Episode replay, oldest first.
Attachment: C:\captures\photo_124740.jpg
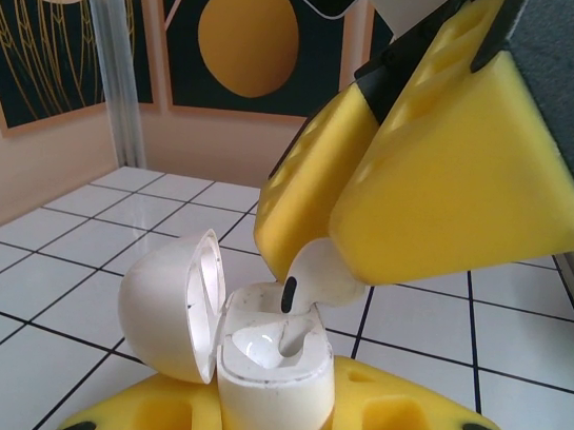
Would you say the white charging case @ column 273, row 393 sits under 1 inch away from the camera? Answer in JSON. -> {"estimate": false}
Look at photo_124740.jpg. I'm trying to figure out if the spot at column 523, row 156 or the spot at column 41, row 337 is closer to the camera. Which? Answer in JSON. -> {"estimate": "spot at column 523, row 156"}
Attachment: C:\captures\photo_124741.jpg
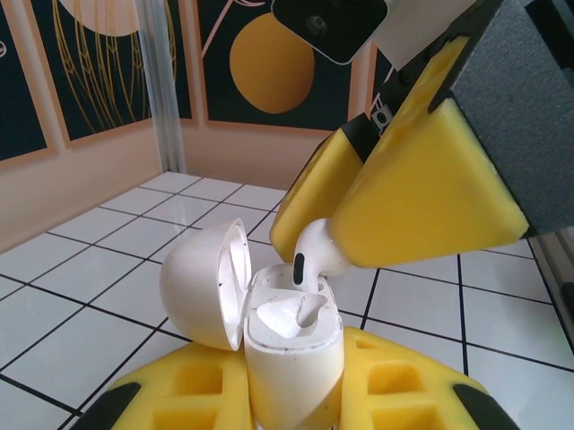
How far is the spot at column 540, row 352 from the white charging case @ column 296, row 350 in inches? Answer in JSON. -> {"estimate_in": 15.4}
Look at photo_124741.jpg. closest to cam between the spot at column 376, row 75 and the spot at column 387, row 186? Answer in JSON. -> {"estimate": "spot at column 387, row 186"}
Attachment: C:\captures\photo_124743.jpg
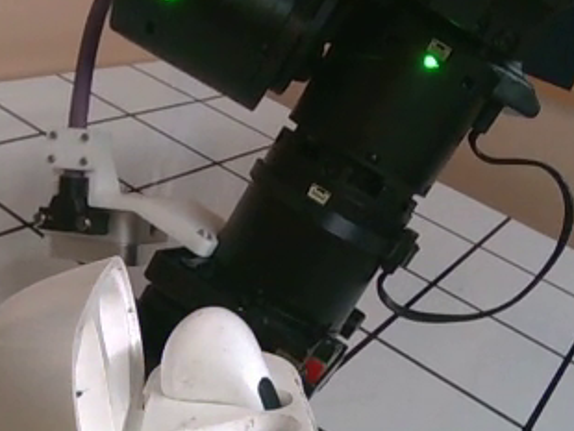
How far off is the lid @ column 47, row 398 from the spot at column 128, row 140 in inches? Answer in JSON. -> {"estimate_in": 21.9}
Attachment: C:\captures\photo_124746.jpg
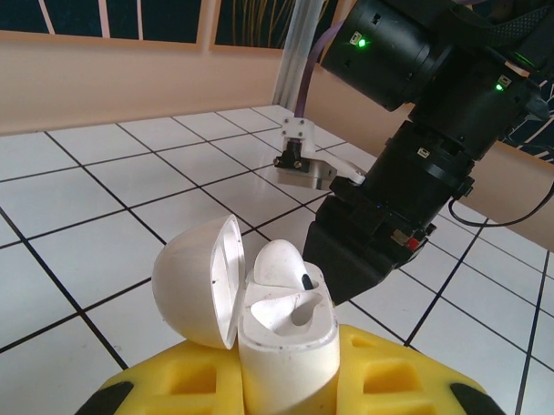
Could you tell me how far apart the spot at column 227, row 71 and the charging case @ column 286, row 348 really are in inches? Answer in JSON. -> {"estimate_in": 29.0}
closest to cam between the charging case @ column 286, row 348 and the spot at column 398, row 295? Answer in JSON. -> {"estimate": "charging case @ column 286, row 348"}
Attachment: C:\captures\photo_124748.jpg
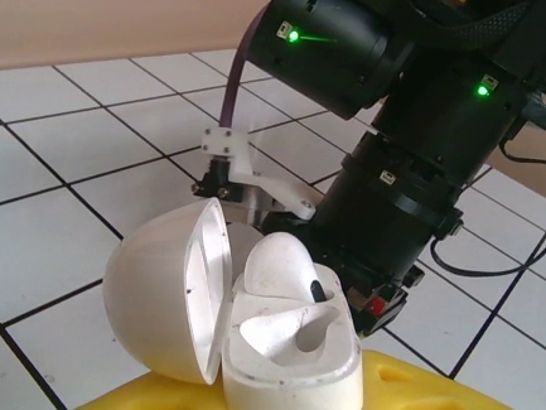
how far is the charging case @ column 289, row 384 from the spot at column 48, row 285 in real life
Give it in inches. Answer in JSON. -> {"estimate_in": 11.2}
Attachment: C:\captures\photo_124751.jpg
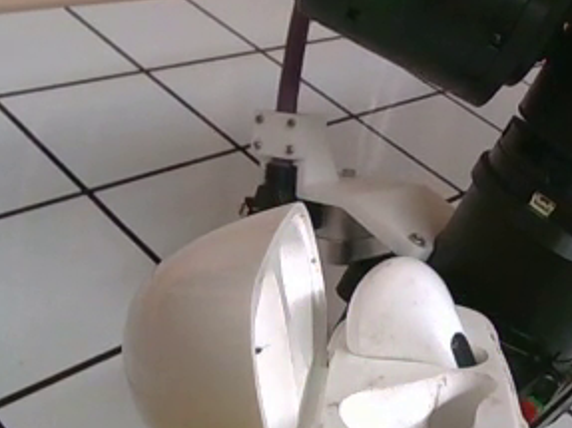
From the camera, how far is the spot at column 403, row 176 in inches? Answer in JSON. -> {"estimate_in": 19.4}
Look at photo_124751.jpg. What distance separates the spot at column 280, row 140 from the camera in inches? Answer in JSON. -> {"estimate_in": 10.5}
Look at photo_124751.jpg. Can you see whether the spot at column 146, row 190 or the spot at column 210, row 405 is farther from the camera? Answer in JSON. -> {"estimate": "spot at column 146, row 190"}
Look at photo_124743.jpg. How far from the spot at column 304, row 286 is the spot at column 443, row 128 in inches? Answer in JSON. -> {"estimate_in": 2.7}
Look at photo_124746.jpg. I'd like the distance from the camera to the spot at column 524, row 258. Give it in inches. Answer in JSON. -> {"estimate_in": 20.8}
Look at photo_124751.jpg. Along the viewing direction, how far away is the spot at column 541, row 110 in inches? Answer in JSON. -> {"estimate_in": 8.4}
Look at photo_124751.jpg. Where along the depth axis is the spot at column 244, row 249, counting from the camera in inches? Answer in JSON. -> {"estimate_in": 3.1}
